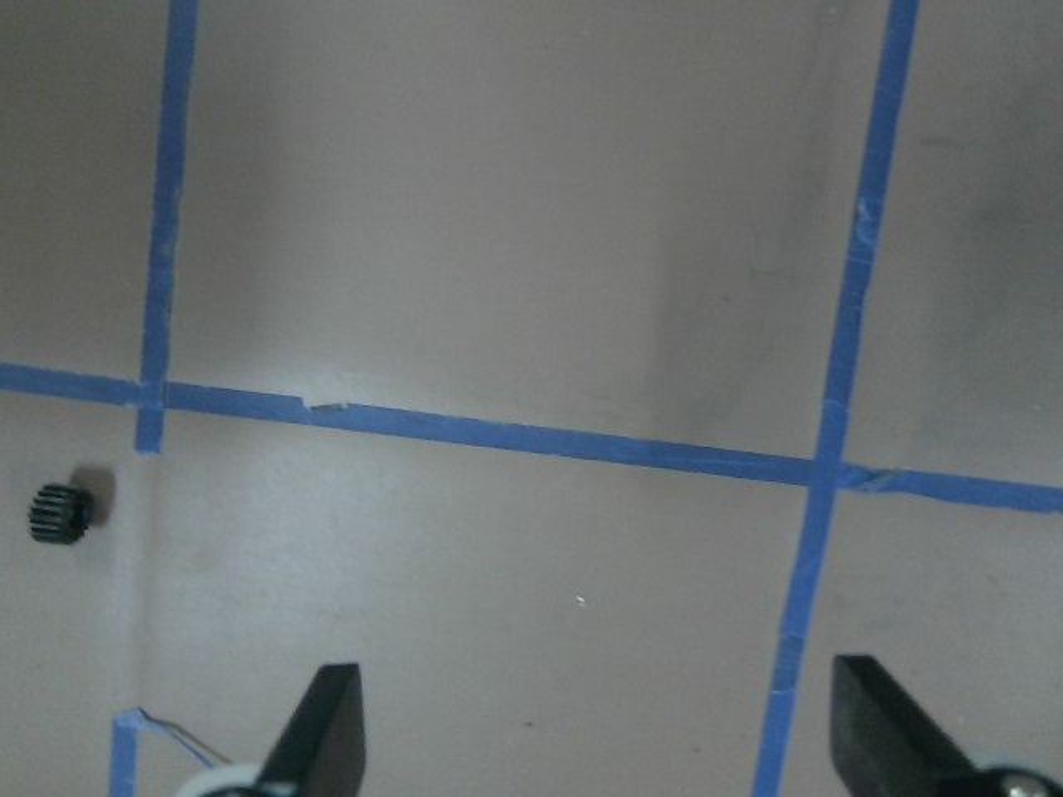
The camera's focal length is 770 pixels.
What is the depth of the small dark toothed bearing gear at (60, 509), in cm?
26.9
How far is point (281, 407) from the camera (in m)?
0.282
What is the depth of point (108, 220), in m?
0.274
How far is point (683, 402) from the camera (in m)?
0.279
